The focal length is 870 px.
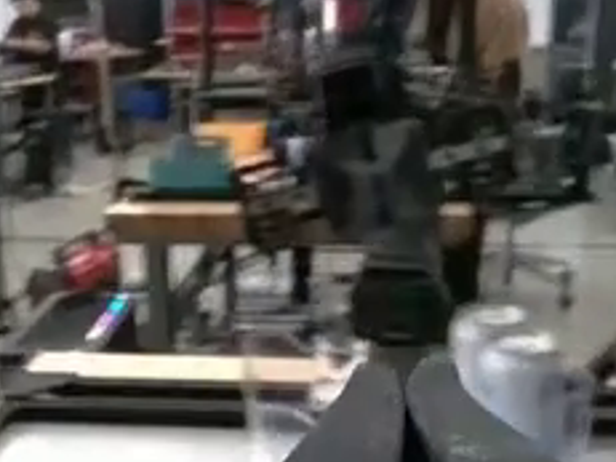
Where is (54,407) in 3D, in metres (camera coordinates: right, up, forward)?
(-0.244, -0.170, 0.833)

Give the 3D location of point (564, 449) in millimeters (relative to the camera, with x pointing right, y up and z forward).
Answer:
(197, -168, 653)

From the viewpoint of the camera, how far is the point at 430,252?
28.36 inches

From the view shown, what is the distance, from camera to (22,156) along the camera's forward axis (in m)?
5.084

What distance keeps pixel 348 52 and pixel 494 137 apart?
108mm

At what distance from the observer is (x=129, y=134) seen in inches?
207.23

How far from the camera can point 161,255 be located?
6.722 ft

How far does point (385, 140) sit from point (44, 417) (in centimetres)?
48.2

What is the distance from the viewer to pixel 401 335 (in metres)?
0.767

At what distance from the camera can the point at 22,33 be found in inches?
203.26

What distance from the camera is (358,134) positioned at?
547 millimetres

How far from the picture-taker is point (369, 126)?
551 millimetres

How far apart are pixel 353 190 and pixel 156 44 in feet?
15.843

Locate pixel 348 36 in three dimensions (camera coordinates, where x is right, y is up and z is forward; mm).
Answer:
(28, 131, 590)

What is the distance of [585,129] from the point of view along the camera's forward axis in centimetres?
187.9
